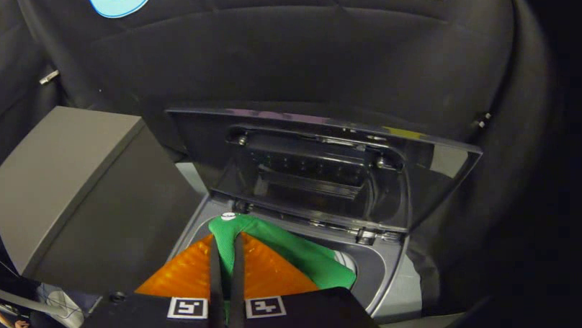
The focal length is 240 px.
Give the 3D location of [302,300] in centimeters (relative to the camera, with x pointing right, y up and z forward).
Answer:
(0.8, -5.8, 7.4)

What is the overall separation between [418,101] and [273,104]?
1.595 ft

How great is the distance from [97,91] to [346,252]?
1.237 m

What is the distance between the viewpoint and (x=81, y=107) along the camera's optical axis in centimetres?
85.7

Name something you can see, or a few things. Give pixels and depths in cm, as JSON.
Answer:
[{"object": "washing machine", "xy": [386, 283], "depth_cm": 30.7}]

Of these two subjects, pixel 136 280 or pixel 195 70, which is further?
pixel 195 70

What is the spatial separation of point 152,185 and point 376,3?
2.145 feet

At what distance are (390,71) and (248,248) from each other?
2.129 ft

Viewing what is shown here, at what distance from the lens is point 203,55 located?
61.3 cm

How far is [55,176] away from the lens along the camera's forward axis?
19.7 cm

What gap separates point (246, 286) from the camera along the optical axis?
0.089 metres

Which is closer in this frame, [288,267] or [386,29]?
[288,267]

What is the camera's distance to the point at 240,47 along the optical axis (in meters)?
0.582

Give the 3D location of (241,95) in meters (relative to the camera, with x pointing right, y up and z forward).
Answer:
(-0.158, 0.261, 0.743)

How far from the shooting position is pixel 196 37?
55.8 cm

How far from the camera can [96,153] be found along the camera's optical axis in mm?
225

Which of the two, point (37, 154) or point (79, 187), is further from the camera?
point (37, 154)

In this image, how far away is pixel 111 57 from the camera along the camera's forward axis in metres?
0.619
